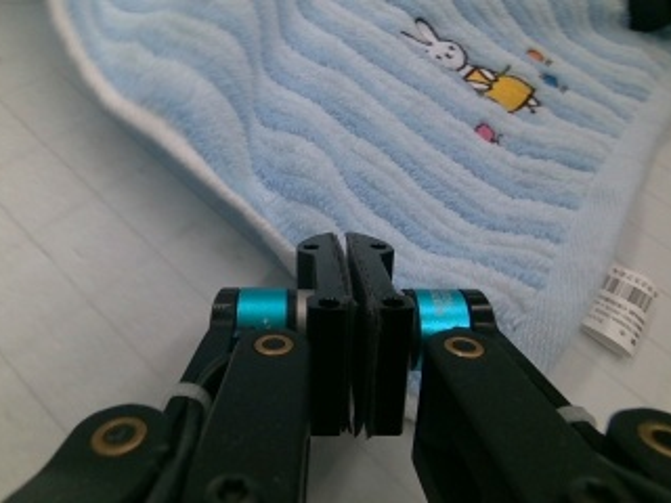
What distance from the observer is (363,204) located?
0.449 feet

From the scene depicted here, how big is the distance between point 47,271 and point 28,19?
0.10 m

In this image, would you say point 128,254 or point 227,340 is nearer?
point 227,340

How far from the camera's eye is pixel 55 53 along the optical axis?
140 millimetres

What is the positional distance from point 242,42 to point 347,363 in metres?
0.12

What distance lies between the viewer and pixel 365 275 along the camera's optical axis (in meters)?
0.09

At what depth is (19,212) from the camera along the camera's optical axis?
0.11 metres

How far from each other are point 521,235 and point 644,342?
44 millimetres

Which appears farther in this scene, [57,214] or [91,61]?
[91,61]

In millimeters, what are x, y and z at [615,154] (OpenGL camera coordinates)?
(103, 36, -177)

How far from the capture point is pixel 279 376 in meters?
0.06

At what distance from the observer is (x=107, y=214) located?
0.375 feet

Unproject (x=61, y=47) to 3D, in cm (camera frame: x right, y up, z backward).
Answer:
(-9.0, 6.7, -14.1)

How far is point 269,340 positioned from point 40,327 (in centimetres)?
6.2

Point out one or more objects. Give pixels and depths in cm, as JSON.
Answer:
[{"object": "towel", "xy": [376, 126], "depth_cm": 15.6}]

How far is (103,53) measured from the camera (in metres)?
0.14

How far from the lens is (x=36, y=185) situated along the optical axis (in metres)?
0.11

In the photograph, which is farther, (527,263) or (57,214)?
(527,263)
